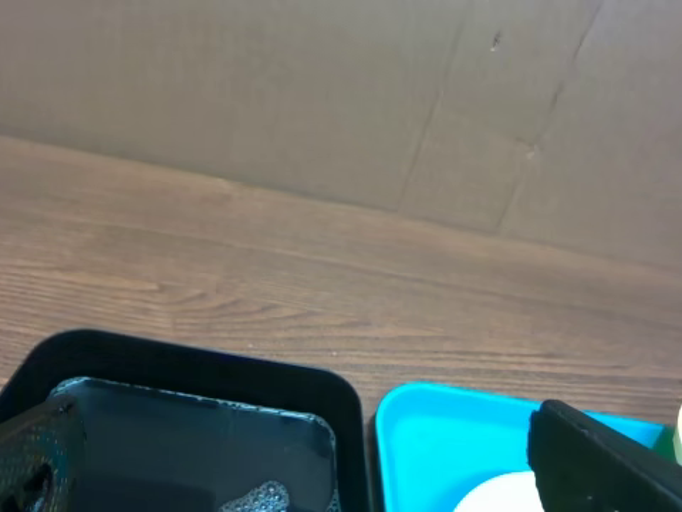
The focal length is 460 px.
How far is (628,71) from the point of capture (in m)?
0.58

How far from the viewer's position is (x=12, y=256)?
36.3 centimetres

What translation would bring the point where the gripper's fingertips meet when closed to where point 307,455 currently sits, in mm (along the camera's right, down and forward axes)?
(-12, 85, 179)

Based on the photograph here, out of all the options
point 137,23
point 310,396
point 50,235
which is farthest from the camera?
point 137,23

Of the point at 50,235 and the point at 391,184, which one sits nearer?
the point at 50,235

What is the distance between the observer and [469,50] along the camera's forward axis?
55.5 centimetres

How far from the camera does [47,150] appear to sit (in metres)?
0.55

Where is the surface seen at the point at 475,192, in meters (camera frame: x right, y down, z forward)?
(0.182, -0.086, 0.645)

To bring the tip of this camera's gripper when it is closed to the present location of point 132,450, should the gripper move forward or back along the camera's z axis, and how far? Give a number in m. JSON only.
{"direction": "forward", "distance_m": 0.152}

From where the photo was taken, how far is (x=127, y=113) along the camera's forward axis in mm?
570

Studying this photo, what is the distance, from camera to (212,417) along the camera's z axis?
0.909ft

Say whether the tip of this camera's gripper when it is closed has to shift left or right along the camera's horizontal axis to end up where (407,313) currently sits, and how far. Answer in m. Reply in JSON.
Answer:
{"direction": "right", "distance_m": 0.069}

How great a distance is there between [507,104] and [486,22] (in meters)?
0.10

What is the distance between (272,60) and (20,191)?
0.32 m

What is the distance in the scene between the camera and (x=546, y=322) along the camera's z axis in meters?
0.49

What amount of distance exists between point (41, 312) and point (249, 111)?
355mm

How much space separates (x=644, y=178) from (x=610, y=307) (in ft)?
0.69

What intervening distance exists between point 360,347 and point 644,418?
0.24 m

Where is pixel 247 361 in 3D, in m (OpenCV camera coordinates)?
(-0.056, 0.063, 0.272)

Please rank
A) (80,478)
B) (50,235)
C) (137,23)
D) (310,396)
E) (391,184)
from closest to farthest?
1. (80,478)
2. (310,396)
3. (50,235)
4. (137,23)
5. (391,184)

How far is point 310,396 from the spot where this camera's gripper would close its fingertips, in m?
0.20

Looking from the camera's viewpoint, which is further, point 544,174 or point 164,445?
point 544,174

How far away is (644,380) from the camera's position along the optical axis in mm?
447

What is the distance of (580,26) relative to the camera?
55.0 centimetres

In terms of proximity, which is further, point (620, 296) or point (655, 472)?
point (620, 296)

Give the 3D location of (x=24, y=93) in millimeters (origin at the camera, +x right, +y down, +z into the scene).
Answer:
(-399, -206, 551)

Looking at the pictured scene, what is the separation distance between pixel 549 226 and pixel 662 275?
0.18 meters
